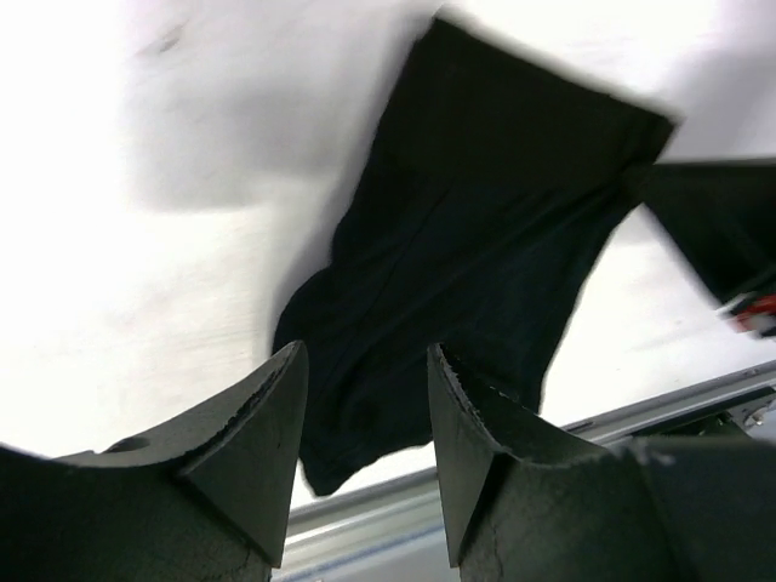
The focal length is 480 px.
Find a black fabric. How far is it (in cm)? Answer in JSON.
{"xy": [489, 205], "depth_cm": 23.0}
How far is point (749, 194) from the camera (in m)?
0.20
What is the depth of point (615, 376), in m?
0.38
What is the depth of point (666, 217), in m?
0.23
